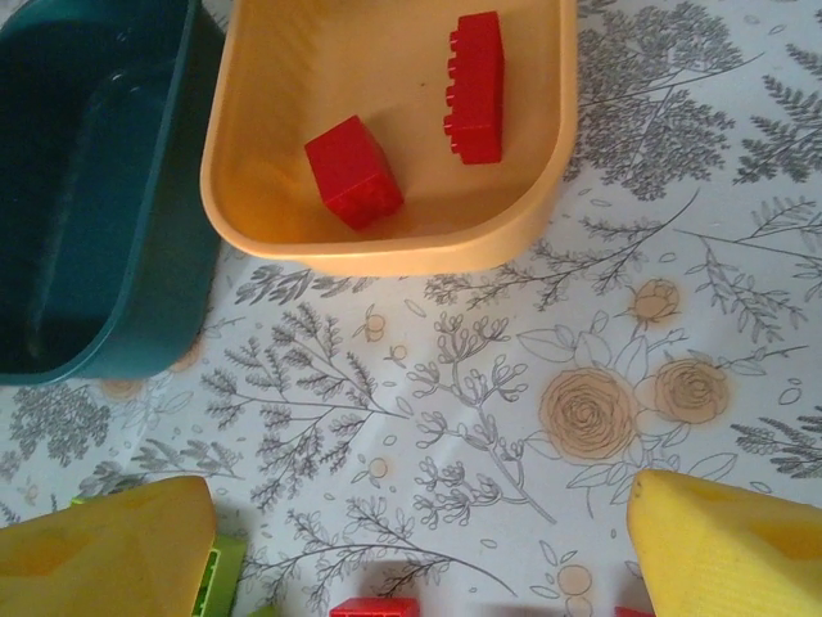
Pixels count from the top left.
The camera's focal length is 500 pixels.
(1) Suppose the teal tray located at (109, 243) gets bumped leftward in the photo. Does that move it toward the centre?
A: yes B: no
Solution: B
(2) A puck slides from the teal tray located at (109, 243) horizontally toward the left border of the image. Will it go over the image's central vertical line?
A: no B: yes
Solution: A
